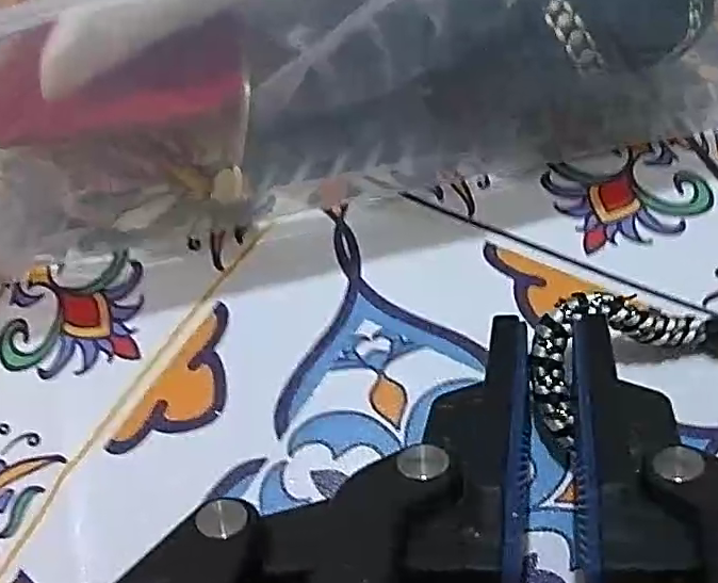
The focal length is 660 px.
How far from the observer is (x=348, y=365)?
14.3 centimetres

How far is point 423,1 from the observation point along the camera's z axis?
0.387 ft

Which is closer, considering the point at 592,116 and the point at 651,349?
the point at 651,349

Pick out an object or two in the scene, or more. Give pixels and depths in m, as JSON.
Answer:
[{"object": "patterned cloth", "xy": [256, 368], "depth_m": 0.145}]

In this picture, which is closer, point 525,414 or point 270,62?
point 525,414

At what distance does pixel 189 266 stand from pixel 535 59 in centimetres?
9.8

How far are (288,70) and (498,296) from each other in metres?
0.068

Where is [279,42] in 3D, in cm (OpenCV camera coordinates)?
(-1.7, -4.7, 12.1)

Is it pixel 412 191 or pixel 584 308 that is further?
pixel 412 191

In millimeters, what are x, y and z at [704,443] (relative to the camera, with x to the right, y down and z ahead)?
(68, 34, 119)

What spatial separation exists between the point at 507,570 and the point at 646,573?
1.6 centimetres

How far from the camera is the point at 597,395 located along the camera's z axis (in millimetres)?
94

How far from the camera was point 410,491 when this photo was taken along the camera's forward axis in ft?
0.268

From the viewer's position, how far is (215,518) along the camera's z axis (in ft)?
0.259

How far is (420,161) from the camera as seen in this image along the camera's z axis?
0.159 m

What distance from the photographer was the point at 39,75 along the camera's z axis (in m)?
0.115

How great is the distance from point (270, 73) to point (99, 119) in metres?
0.038

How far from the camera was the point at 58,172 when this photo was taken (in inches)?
5.42
